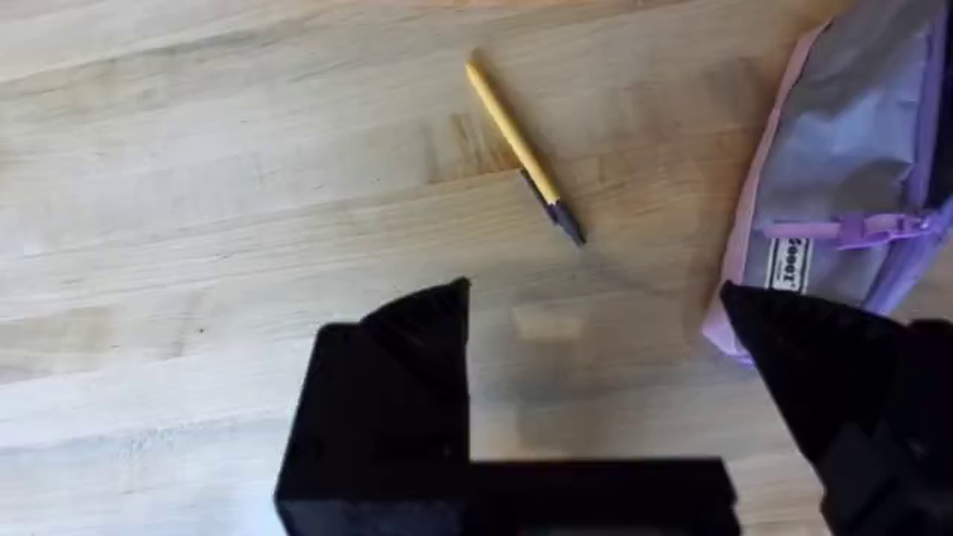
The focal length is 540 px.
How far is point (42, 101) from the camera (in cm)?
41.6
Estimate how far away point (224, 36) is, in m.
0.402
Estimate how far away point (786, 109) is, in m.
0.324
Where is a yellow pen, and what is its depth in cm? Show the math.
Position in the image: (520, 146)
Edge pixels: (468, 62), (579, 245)
Size in the image = sqrt((579 - 468)**2 + (245 - 62)**2) = 214 px
True size ~ 14.6 cm
Distance = focal length * true size / size in the image = 540 * 14.6 / 214 = 36.8 cm
